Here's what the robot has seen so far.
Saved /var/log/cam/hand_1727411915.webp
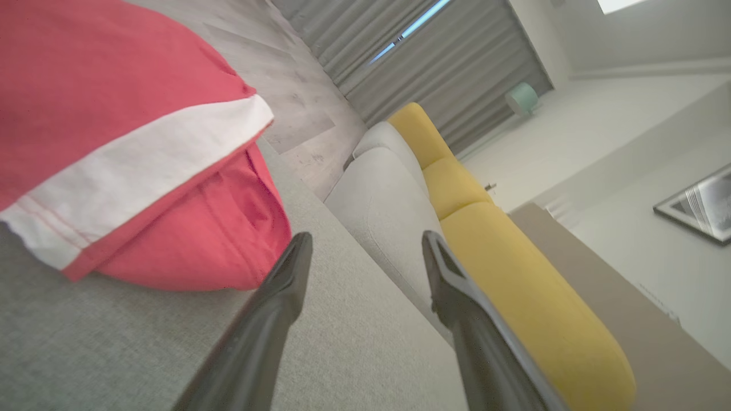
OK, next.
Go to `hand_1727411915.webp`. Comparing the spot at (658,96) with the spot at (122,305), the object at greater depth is the spot at (658,96).
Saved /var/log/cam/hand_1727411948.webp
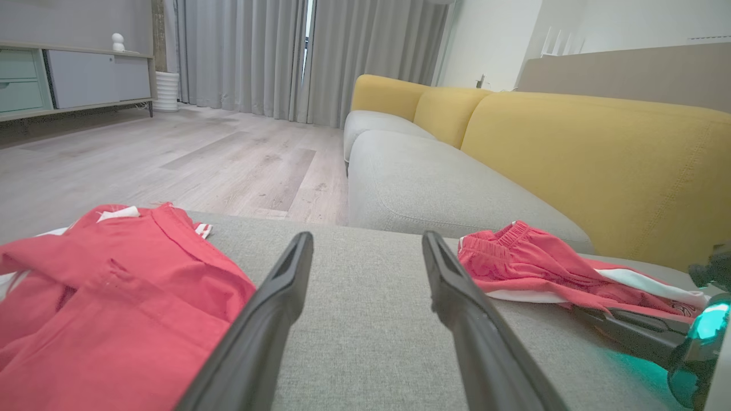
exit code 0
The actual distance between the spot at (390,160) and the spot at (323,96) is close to 276.9 cm.
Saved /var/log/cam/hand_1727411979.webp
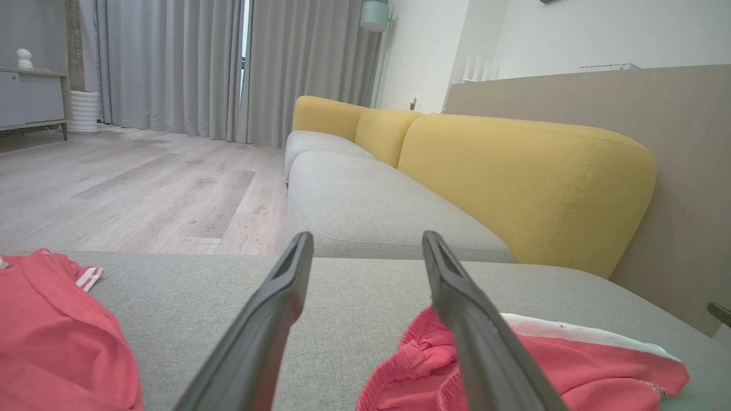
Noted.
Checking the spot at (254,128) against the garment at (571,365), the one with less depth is the garment at (571,365).
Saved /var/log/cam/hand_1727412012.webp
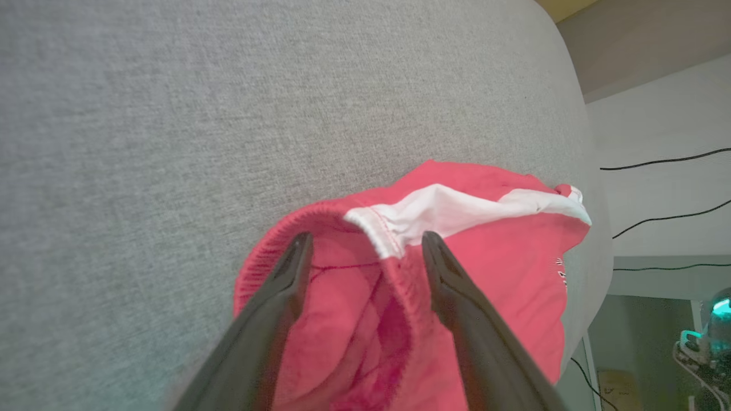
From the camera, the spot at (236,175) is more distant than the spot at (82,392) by 3.9 cm.
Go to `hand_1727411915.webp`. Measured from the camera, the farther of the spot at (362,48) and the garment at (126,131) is the spot at (362,48).
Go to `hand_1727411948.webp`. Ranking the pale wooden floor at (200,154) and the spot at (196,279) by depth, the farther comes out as the pale wooden floor at (200,154).
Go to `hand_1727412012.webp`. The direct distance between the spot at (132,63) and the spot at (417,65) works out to 18.3 cm.
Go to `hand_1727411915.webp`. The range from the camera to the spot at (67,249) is 12.0 cm.
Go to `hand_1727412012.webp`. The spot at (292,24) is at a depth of 15.8 cm.
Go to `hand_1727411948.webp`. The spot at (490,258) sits 30.0 cm from the camera.
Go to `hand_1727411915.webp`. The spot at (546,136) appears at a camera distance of 238.5 cm.
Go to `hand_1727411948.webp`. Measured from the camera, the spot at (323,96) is 329.8 cm away.
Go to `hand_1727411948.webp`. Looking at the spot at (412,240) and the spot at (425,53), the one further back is the spot at (425,53).
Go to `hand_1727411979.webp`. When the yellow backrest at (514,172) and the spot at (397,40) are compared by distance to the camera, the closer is the yellow backrest at (514,172).
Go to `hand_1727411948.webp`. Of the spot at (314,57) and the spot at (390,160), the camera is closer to the spot at (390,160).
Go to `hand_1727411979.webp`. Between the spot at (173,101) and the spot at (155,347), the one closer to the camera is the spot at (155,347).
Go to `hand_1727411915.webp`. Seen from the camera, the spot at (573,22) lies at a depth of 267.7 cm.
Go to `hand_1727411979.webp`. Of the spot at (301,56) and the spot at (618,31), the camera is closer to the spot at (618,31).
